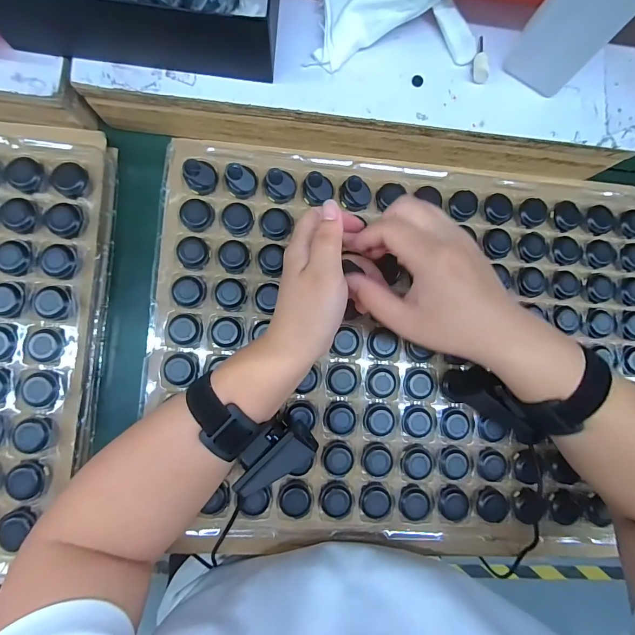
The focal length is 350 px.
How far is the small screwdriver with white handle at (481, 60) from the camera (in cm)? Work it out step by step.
Edges: (480, 36), (480, 84)
True size ≈ 4.2 cm
Size in the image = 84 - 36 = 48 px
Depth = focal length * true size / size in the image = 350 * 4.2 / 48 = 30.6 cm
